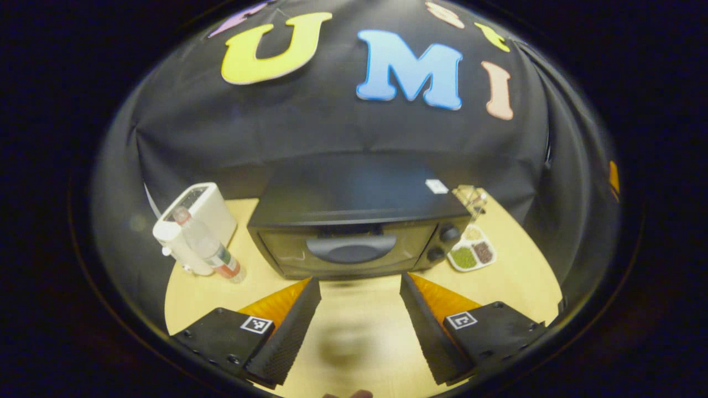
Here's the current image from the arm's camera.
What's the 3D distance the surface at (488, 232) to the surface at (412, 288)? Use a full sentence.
As the crow flies, the surface at (488, 232) to the surface at (412, 288) is 38.3 centimeters.
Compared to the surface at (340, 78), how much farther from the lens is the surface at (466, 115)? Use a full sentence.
Along the optical axis, the surface at (466, 115) lies beyond the surface at (340, 78) by 9.1 centimeters.
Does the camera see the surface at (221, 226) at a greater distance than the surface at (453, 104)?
no
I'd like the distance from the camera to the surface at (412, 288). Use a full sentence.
The surface at (412, 288) is at a depth of 11.6 centimeters.
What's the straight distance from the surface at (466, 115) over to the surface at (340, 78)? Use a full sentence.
The distance separating the surface at (466, 115) and the surface at (340, 78) is roughly 41.8 centimeters.
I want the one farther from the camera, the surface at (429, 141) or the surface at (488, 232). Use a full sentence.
Between the surface at (429, 141) and the surface at (488, 232), the greater distance from the camera belongs to the surface at (429, 141).
